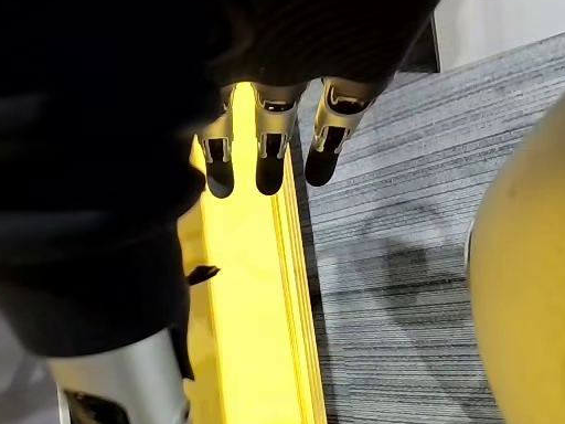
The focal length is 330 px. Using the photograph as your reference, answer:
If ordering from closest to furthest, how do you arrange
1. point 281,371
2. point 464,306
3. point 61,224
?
point 61,224
point 281,371
point 464,306

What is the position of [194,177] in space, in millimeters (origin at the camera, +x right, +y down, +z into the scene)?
(-17, -7, 64)

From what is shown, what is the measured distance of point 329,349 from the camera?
59.5 centimetres

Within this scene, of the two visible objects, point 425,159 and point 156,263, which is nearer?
point 156,263

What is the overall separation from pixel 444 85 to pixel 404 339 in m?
0.40

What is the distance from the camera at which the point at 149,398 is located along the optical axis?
66 millimetres

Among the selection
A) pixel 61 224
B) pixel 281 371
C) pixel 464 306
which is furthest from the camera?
pixel 464 306

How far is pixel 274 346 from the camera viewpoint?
1.406 ft

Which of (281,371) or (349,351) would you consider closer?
(281,371)

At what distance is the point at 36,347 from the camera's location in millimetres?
57

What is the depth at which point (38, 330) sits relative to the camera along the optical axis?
55mm

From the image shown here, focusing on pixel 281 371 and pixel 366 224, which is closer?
pixel 281 371

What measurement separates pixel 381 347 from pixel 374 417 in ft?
0.41

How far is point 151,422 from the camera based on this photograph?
0.223 ft

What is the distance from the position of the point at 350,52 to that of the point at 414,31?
14mm

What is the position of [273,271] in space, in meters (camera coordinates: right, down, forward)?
(-0.013, 0.079, 0.438)

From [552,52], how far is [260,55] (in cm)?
60.1

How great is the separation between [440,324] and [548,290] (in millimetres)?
433

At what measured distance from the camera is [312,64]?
0.08 meters

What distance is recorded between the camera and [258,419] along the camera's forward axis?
0.43 meters

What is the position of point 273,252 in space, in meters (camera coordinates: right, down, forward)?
(-0.014, 0.054, 0.442)

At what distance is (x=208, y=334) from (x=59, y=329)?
449 millimetres

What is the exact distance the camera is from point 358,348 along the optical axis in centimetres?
57.5
